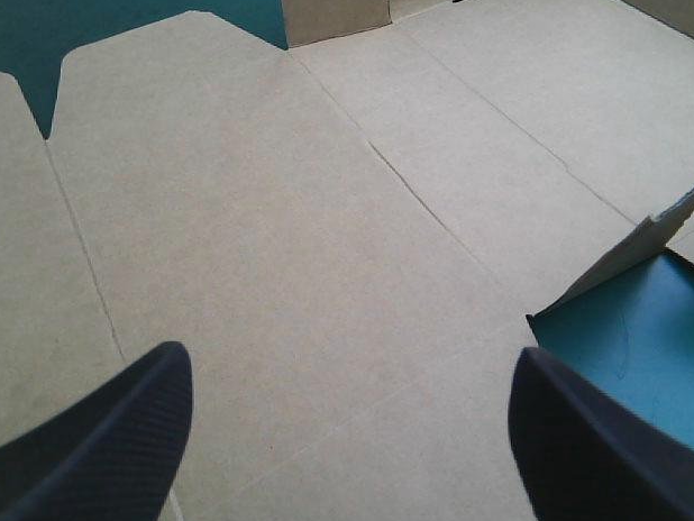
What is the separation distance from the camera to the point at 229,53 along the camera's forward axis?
0.439 metres

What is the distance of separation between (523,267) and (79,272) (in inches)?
9.81

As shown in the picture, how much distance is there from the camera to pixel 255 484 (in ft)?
0.807

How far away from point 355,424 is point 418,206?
0.140m

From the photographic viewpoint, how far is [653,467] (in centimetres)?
7.7

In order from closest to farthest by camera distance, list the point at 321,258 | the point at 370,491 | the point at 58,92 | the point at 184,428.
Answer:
the point at 184,428 < the point at 370,491 < the point at 321,258 < the point at 58,92

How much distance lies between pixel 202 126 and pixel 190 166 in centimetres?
4.0

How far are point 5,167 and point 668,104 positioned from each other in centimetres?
45.1

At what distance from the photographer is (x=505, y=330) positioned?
0.941ft

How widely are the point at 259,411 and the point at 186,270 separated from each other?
9.6cm

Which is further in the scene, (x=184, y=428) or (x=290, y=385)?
(x=290, y=385)

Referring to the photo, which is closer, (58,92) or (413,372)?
(413,372)

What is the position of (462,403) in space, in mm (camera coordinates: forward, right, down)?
(265, 54, 67)

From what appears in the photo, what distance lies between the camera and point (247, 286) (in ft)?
1.006

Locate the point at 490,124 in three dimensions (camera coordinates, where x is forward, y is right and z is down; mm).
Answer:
(381, 99, -94)

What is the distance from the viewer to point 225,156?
1.208 feet

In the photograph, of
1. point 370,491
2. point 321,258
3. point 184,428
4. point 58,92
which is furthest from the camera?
point 58,92

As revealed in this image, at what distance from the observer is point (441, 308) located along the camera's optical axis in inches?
11.62

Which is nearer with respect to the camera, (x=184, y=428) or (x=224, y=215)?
(x=184, y=428)

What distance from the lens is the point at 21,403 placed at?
0.887 ft

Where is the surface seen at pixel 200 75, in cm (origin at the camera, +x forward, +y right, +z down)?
(42.2, -11.2, -14.2)

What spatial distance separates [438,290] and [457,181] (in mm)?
84

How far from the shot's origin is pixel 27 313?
0.984 feet
